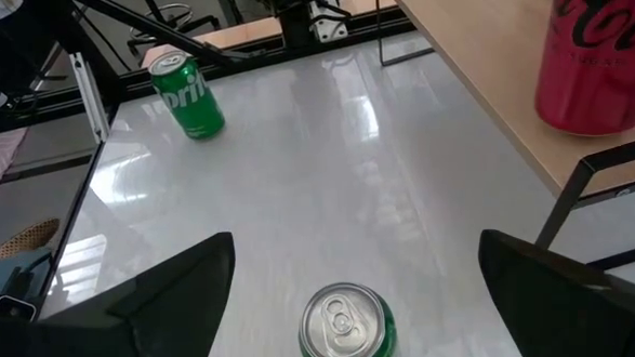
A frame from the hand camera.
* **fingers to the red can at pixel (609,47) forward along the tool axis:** 10.9 cm.
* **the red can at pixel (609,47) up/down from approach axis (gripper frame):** Up by 6.4 cm.
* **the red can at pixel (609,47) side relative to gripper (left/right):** Right.
